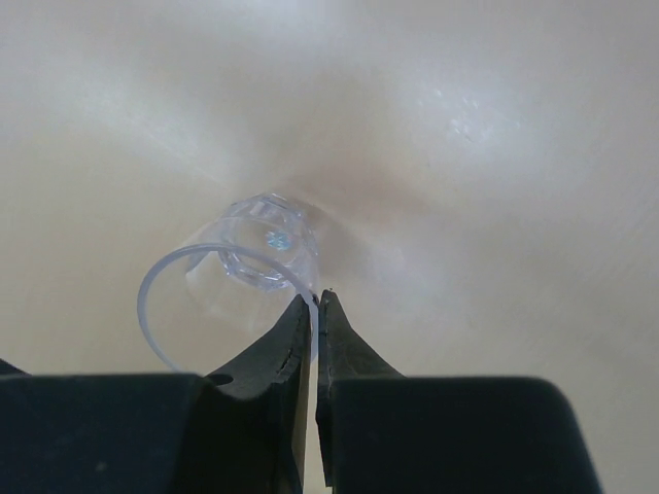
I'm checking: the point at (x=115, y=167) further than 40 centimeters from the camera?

No.

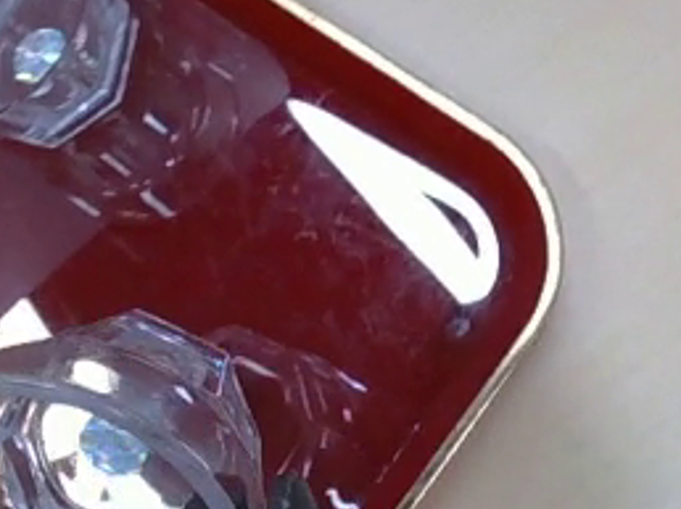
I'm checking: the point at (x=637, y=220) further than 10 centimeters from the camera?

Yes.

